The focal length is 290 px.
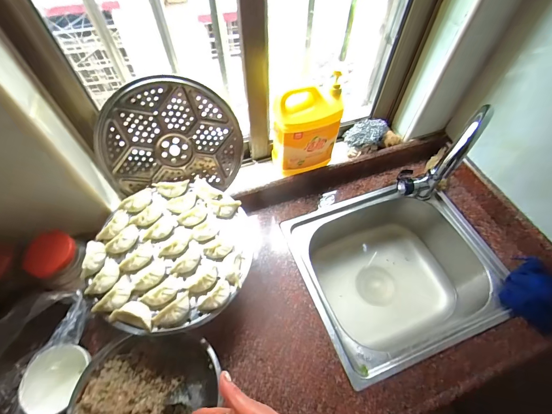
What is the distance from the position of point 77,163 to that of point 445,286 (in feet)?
2.962

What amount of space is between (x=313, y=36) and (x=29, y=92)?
583mm

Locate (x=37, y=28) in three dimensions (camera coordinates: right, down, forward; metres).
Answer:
(-0.369, -0.277, 0.455)

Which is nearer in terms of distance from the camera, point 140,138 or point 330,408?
point 330,408

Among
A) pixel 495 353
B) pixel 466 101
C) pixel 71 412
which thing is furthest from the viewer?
pixel 466 101

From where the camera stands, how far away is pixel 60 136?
499mm

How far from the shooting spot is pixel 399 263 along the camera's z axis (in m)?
0.840

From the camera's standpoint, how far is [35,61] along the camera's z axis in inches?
18.94

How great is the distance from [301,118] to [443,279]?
57.6 centimetres

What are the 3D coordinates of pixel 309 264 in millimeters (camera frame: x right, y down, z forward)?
(78, 134, 691)

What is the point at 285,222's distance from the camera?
0.738m

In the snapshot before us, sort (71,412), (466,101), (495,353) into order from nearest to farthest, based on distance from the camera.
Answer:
(71,412) < (495,353) < (466,101)

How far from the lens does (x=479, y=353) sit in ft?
1.910

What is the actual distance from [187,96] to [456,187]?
2.410ft

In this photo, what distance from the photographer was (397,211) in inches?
33.27

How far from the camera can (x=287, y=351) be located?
1.914 feet

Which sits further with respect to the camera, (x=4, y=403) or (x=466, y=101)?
(x=466, y=101)

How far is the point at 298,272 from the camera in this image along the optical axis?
67.0cm

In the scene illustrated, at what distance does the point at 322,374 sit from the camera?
0.562 meters

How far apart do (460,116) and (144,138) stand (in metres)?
0.762

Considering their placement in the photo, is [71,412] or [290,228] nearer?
[71,412]

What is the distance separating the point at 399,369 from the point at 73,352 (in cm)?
62.1

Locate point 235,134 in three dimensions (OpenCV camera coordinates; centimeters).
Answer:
(-9.1, -16.5, 66.8)
